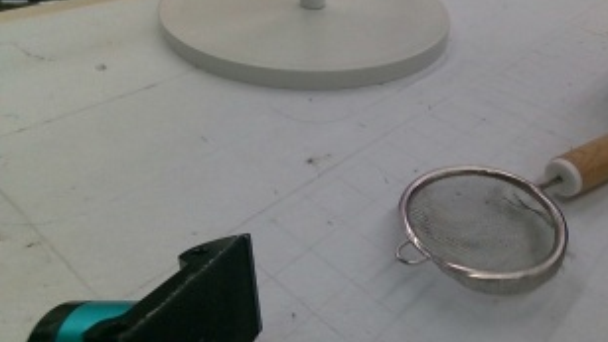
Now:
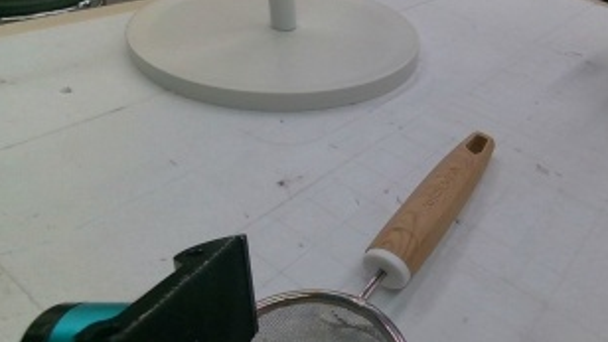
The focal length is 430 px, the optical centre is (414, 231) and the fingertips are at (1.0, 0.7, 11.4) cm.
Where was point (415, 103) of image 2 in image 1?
[445, 83]
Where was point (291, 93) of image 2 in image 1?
[320, 71]
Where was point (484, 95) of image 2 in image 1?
[516, 76]
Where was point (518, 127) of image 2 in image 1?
[551, 109]
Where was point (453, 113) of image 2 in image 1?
[483, 94]
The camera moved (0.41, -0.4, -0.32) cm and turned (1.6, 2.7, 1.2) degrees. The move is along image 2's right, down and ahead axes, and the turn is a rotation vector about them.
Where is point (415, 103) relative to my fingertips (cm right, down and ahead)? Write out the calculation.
In image 1: (445, 83)
Lens distortion: small
Corrected for the turn = (445, 83) rotated by (-1.6, -2.7, -1.2) degrees = (422, 96)
Parallax in x = 422 - 415 = 7 px, too small to triangulate
Estimated depth ≈ 29.4 cm
Right of the camera = (x - centre x) * depth / focal length = (415 - 414) * 29.4 / 430 = 0.1 cm
Down from the camera = (y - centre y) * depth / focal length = (103 - 231) * 29.4 / 430 = -8.8 cm
Offset = (right, down, depth) - fingertips = (0.1, -8.8, 29.4) - (1.0, 0.7, 11.4) = (-0.9, -9.5, 18.0) cm
Between the fingers? no
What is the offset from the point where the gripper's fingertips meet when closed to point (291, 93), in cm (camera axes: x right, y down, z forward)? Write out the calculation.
In image 1: (320, 71)
Lens distortion: small
Corrected for the turn = (320, 71) rotated by (-1.6, -2.7, -1.2) degrees = (296, 85)
Parallax in y = 85 - 93 = -8 px, too small to triangulate
Estimated depth ≈ 26.0 cm
Right of the camera = (x - centre x) * depth / focal length = (291 - 414) * 26.0 / 430 = -7.4 cm
Down from the camera = (y - centre y) * depth / focal length = (93 - 231) * 26.0 / 430 = -8.3 cm
Offset = (right, down, depth) - fingertips = (-7.4, -8.3, 26.0) - (1.0, 0.7, 11.4) = (-8.4, -9.0, 14.6) cm
Between the fingers? no
